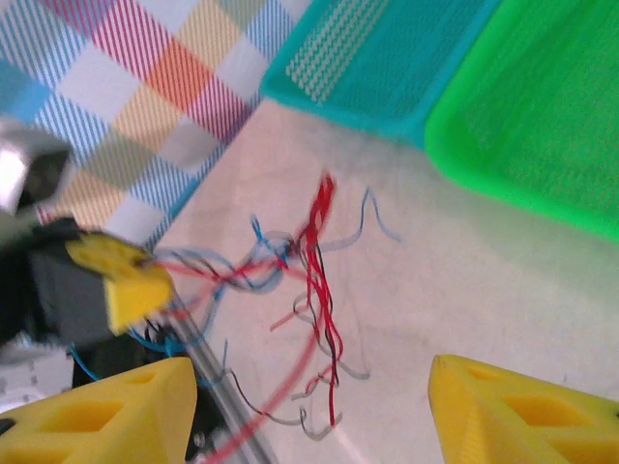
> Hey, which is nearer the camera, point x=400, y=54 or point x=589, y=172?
Point x=589, y=172
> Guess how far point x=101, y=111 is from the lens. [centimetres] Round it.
~59 centimetres
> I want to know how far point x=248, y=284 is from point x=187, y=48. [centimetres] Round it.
~40 centimetres
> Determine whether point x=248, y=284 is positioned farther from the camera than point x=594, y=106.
Yes
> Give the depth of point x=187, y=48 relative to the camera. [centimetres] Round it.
~62 centimetres
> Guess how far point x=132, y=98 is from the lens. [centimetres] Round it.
~61 centimetres
